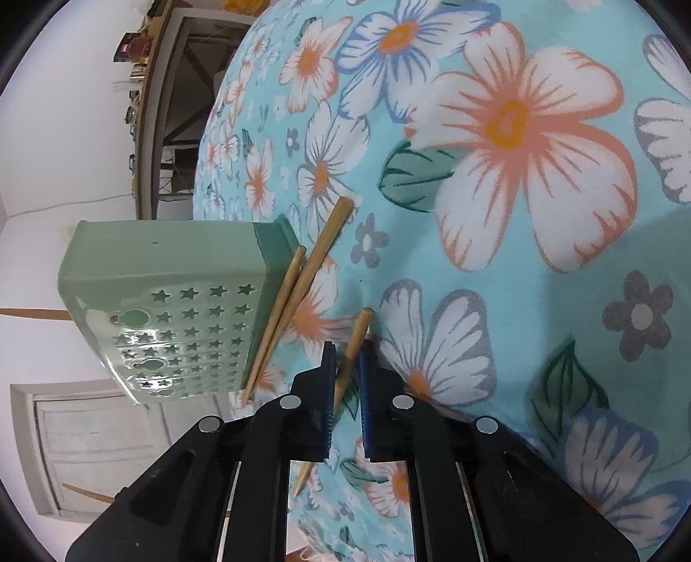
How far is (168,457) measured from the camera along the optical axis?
4.9 cm

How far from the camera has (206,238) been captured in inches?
5.21

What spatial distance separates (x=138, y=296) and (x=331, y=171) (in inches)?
4.38

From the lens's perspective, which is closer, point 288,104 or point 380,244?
point 380,244

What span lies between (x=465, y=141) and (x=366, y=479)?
5.83 inches

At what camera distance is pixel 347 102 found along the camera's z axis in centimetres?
9.2

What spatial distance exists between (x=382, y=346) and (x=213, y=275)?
88 millimetres

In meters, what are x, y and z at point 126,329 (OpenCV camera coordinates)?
(-0.125, 0.027, 0.113)

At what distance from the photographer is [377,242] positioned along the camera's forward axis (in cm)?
9.2

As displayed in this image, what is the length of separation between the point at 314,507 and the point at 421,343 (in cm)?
20.5

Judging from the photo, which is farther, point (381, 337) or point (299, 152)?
point (299, 152)

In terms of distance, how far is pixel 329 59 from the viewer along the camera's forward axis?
0.314ft

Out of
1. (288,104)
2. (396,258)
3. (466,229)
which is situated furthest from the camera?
(288,104)

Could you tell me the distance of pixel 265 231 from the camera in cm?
15.8

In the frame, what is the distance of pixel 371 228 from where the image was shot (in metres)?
0.09

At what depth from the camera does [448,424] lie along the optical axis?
6.7 cm

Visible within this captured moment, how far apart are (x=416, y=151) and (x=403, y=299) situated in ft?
0.15

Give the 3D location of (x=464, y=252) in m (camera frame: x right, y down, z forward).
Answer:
(0.032, -0.008, 0.066)

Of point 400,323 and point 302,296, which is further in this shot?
point 302,296

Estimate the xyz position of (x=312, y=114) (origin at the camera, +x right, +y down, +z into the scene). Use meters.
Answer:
(-0.017, -0.083, 0.114)

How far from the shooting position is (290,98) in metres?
0.13

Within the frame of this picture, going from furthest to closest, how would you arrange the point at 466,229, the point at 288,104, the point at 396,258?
the point at 288,104, the point at 396,258, the point at 466,229

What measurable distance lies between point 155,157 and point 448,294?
1.47 metres
